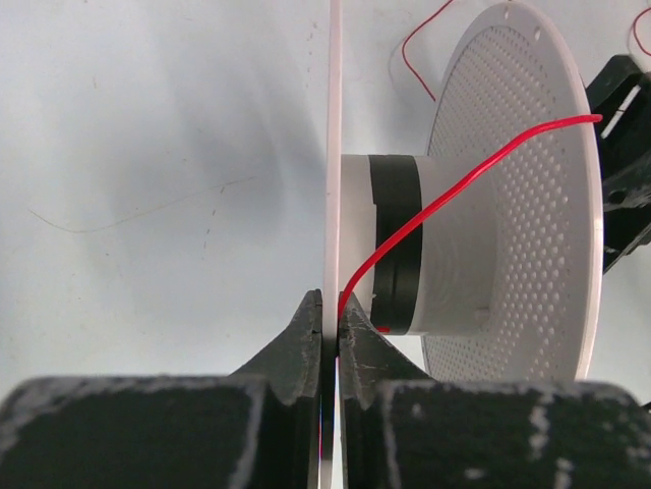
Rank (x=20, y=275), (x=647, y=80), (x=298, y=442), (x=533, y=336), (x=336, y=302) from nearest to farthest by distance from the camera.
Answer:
(x=298, y=442), (x=336, y=302), (x=533, y=336), (x=647, y=80), (x=20, y=275)

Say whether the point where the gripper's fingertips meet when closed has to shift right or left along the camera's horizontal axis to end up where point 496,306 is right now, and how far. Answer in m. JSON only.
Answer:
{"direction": "right", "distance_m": 0.062}

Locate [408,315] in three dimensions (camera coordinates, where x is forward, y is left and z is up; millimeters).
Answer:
(175, -33, -28)

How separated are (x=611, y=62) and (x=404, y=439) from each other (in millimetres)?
311

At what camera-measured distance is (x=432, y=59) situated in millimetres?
407

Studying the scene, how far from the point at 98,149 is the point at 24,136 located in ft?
0.170

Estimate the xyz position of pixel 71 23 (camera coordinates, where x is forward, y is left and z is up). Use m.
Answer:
(0.348, 0.200, 0.174)

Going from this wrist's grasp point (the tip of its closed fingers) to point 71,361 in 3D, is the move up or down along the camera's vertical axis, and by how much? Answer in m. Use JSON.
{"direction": "down", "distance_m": 0.066}

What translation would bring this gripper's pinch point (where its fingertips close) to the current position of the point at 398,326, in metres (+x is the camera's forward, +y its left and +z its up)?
(0.028, -0.027, -0.014)

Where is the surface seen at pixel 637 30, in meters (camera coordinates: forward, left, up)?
(0.459, -0.337, 0.231)

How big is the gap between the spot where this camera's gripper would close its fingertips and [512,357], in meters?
0.065

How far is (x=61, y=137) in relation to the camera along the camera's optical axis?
1.111 feet

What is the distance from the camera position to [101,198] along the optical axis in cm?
34.0

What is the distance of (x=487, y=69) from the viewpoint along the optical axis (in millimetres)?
172

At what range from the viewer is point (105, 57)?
351mm

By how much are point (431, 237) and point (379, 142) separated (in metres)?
0.232

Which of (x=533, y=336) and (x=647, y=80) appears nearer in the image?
(x=533, y=336)

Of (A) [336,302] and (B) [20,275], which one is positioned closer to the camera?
(A) [336,302]

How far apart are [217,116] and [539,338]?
308mm

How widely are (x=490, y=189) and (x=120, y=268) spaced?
0.917 ft

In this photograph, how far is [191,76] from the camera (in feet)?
1.190

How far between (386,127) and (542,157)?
26.4cm

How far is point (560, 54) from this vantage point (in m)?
0.128

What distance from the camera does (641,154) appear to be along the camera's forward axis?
0.247 m

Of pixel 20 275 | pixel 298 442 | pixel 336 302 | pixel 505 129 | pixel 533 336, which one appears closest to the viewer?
pixel 298 442

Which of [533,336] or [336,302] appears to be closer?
[336,302]

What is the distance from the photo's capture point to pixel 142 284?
1.112ft
